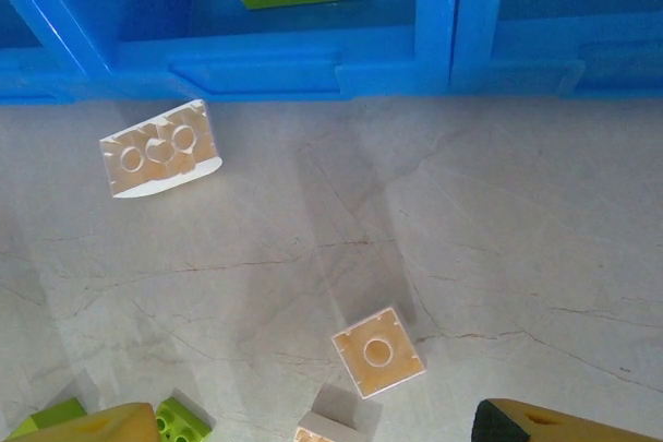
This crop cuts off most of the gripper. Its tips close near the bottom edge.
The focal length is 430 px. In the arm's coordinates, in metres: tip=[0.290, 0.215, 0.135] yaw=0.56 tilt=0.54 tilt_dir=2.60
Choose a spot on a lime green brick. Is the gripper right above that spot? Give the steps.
Lime green brick: at (70, 409)
Spot straight below the gripper: (375, 346)
Gap right in the picture ≈ -0.186 m
Gap up in the picture ≈ -0.048 m
Picture right, in the arm's axes = (cos(yaw), sin(yaw)) = (cos(0.56), sin(0.56)) = (0.847, 0.531)
Picture up, in the arm's axes = (-sin(yaw), cos(yaw)) = (-0.531, 0.847)
Move = gap right * picture right + gap up * picture up = -0.186 * (0.847, 0.531) + (-0.048) * (-0.531, 0.847) = (-0.132, -0.139) m
Target = tip + move = (0.290, 0.215) + (-0.132, -0.139) = (0.158, 0.076) m
Length of the move = sqrt((-0.132)^2 + (-0.139)^2) = 0.192 m
Lined up (within 0.02 m)? 0.192 >= 0.02, so no
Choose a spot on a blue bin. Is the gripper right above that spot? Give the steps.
Blue bin: at (567, 48)
Spot straight below the gripper: (375, 346)
Gap right in the picture ≈ 0.068 m
Gap up in the picture ≈ 0.104 m
Picture right, in the arm's axes = (cos(yaw), sin(yaw)) = (cos(0.56), sin(0.56)) = (0.847, 0.531)
Picture up, in the arm's axes = (-sin(yaw), cos(yaw)) = (-0.531, 0.847)
Move = gap right * picture right + gap up * picture up = 0.068 * (0.847, 0.531) + 0.104 * (-0.531, 0.847) = (0.002, 0.124) m
Target = tip + move = (0.290, 0.215) + (0.002, 0.124) = (0.292, 0.339) m
Length of the move = sqrt(0.002^2 + 0.124^2) = 0.124 m
Lined up (within 0.02 m)? 0.124 >= 0.02, so no
